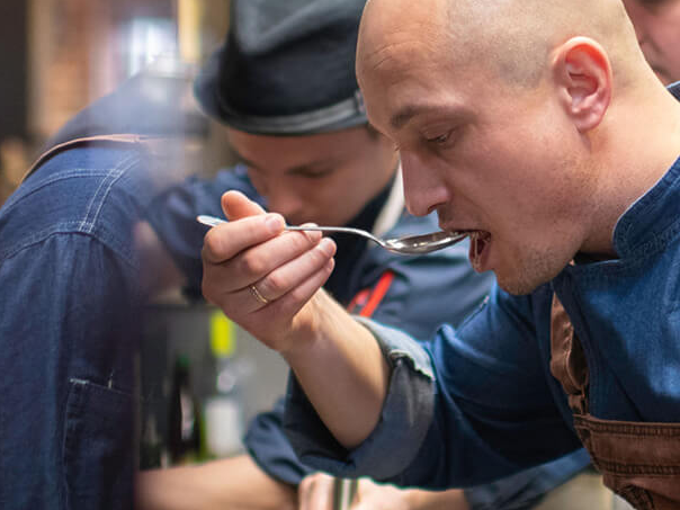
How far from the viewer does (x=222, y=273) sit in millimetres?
922

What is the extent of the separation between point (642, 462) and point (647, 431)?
1.0 inches

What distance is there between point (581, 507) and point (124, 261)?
1177 mm

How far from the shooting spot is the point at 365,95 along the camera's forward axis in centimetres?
89

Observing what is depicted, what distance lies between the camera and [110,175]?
690mm

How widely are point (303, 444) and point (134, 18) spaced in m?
0.52

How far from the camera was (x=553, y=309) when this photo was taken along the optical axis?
1.05m

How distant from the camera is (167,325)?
90cm

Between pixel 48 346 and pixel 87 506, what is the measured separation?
0.08 m

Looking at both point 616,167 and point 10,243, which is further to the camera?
point 616,167

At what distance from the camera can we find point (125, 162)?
703 mm

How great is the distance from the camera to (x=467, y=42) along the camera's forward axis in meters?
0.85

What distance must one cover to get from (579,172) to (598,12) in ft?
0.34

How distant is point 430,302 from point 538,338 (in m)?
0.30

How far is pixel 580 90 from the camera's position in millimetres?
887

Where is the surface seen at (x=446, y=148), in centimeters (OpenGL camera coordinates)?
(7, 7, -88)

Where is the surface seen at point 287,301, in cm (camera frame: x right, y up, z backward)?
(-4, -3, -94)

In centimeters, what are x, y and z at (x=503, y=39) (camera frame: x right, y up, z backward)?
(10, 13, -85)

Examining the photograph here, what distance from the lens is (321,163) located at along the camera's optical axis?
1.34 metres
